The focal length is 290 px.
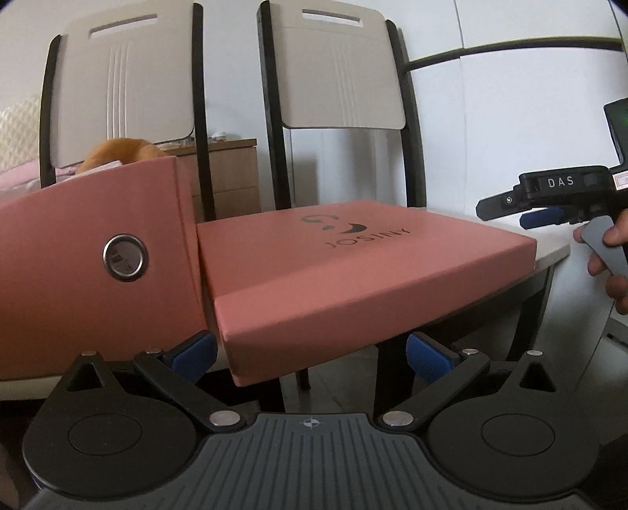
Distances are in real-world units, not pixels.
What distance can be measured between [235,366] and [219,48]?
59.25 inches

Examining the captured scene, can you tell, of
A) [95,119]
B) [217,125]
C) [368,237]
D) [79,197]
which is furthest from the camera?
[217,125]

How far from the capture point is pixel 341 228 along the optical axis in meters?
0.310

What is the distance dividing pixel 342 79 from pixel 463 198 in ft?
1.147

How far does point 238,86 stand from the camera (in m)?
1.191

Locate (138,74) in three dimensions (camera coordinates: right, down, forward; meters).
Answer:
(-0.314, -0.344, 0.382)

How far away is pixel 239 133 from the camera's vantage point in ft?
4.155

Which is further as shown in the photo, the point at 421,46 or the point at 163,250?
the point at 421,46

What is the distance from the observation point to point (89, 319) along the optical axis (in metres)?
0.132

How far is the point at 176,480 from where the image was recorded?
38 mm

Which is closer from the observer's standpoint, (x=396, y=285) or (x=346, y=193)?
(x=396, y=285)

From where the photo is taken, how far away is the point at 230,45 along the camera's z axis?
110.5cm

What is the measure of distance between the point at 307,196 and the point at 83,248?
1.269 m

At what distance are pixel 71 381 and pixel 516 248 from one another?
1.016 ft

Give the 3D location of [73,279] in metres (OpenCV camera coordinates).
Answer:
(-0.132, 0.009, 0.123)

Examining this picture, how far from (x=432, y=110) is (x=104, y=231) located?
0.655m

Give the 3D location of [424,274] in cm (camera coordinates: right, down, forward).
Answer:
(7.3, 0.7, 17.9)

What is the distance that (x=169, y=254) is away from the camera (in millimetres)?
145

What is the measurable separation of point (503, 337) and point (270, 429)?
596mm

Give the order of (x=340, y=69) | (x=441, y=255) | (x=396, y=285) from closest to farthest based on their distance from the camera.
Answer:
(x=396, y=285) < (x=441, y=255) < (x=340, y=69)

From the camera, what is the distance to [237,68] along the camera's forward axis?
45.65 inches

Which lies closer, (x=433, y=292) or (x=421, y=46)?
(x=433, y=292)

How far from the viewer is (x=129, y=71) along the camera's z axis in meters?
0.374
